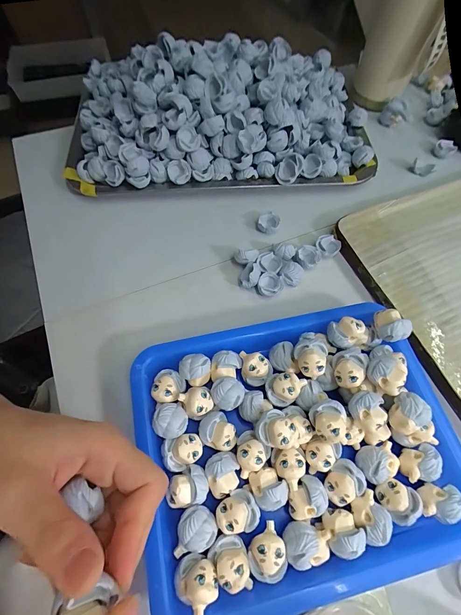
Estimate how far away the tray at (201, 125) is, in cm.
35.3
